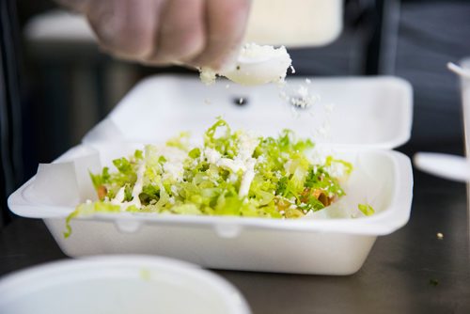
Okay, and how long is the white styrofoam lid in foreground located at (264, 109)? Tell me briefly.
It comes to about 24.1 cm.

I need the length of the shredded lettuce located at (220, 177). Tell me briefly.
13.7 cm, roughly.

depth from camera for the white styrofoam lid in foreground located at (264, 109)
Tell me briefly.
82.6 cm or so.

